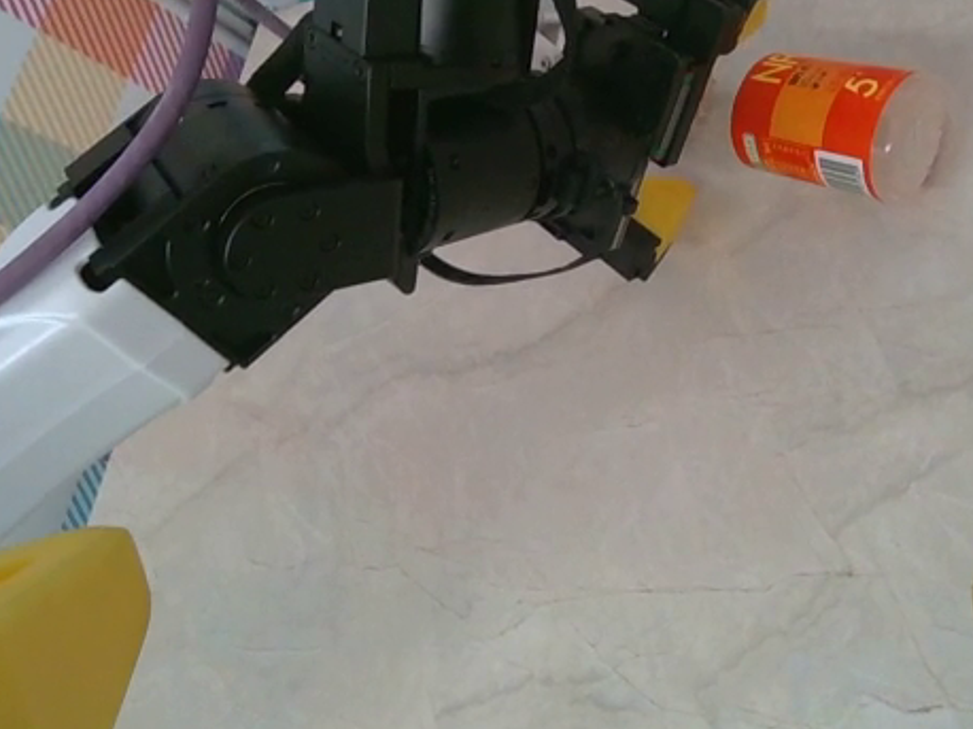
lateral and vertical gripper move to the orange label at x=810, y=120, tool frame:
115 mm right, then 39 mm down
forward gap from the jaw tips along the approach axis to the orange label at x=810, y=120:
292 mm
